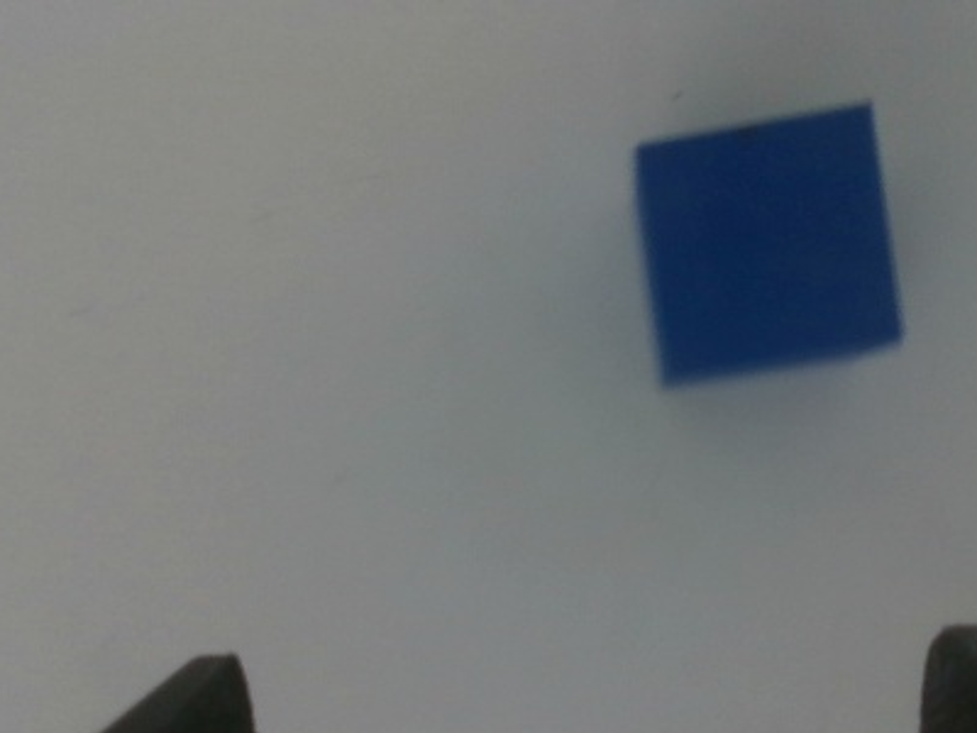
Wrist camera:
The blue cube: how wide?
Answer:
49 millimetres
